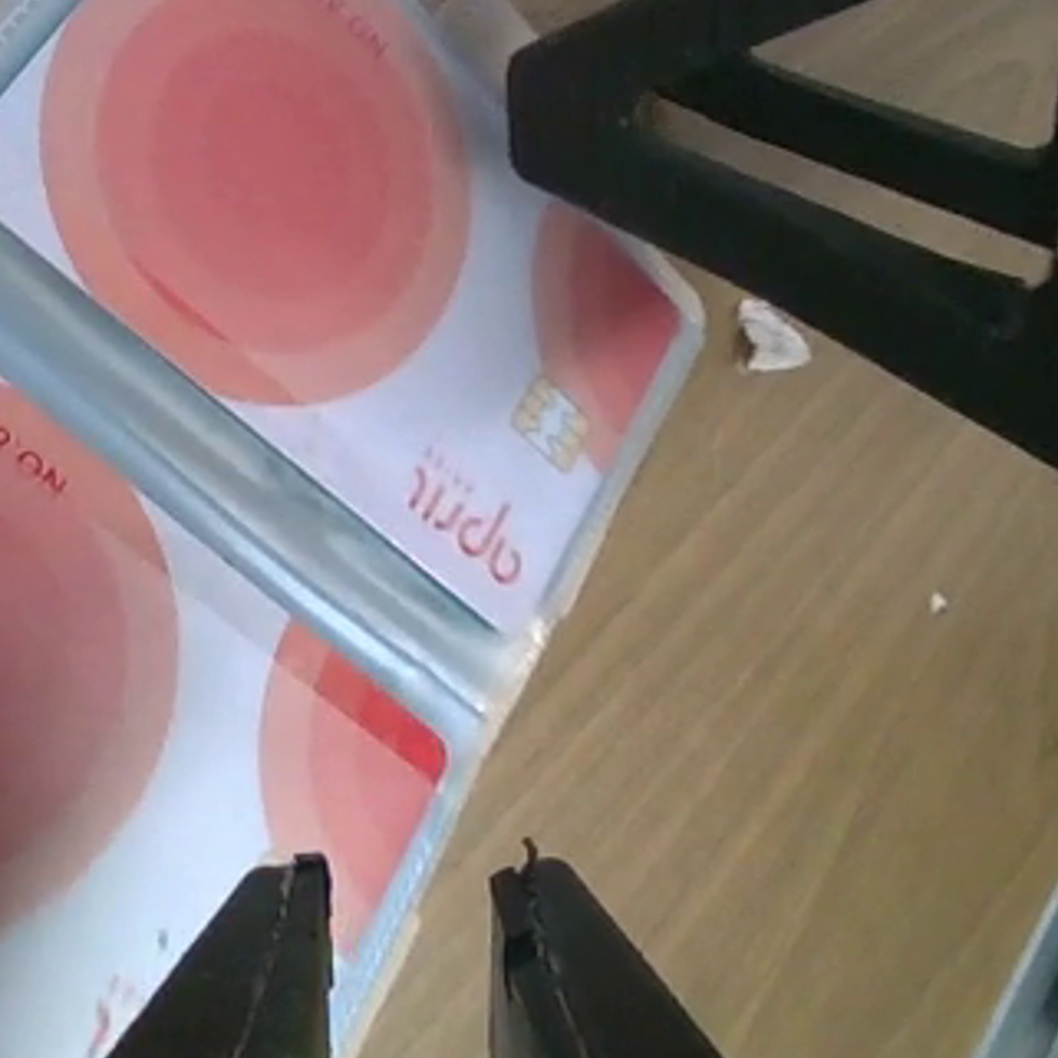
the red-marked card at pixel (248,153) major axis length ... 8.8 centimeters
